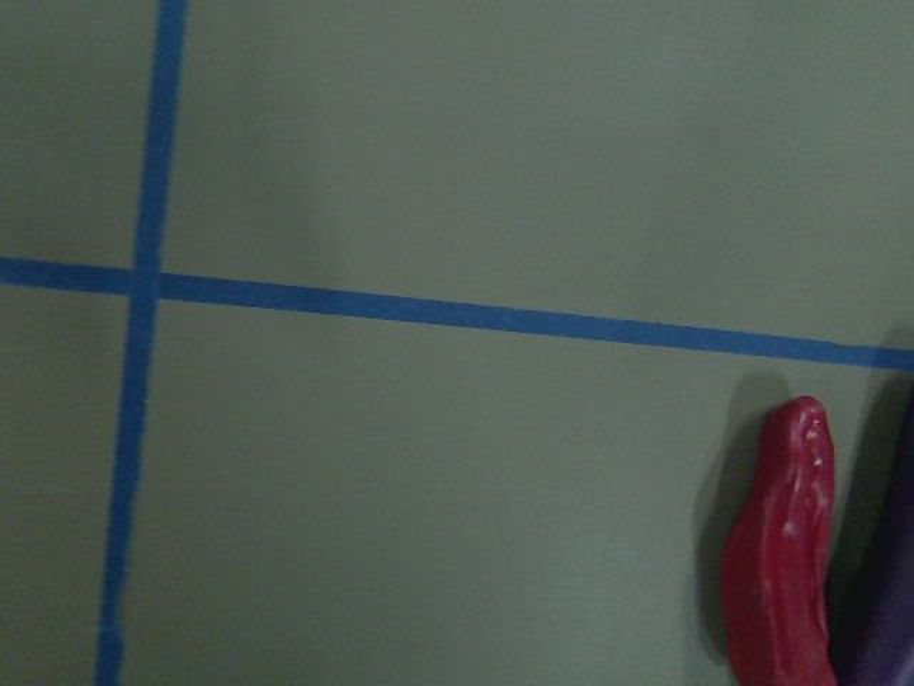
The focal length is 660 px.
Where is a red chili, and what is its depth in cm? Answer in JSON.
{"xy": [776, 553], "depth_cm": 28.0}
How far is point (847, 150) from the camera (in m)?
0.267
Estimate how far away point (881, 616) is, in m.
0.292
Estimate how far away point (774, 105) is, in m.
0.259
